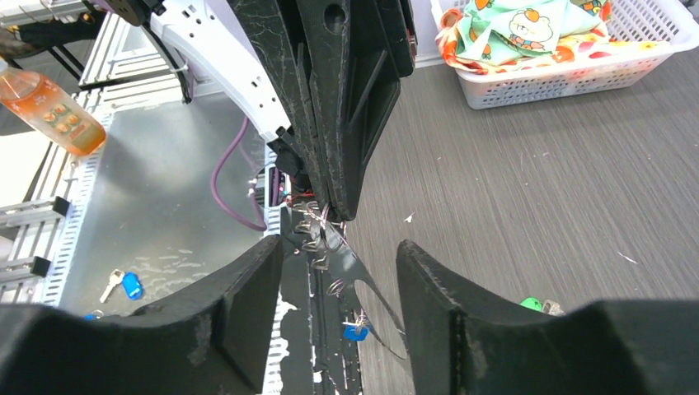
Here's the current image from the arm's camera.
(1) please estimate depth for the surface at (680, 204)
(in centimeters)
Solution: Somewhere near 49.8 centimeters.
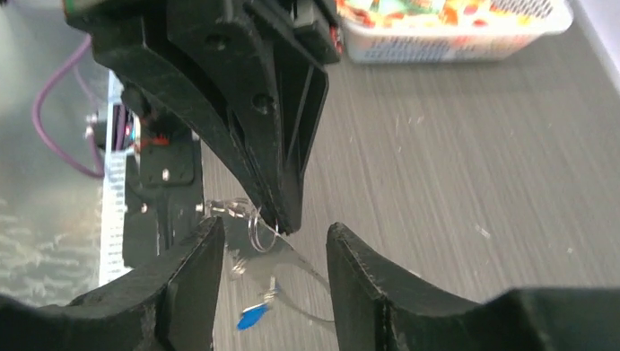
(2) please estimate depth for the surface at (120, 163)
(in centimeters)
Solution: Somewhere near 50.3 centimeters.
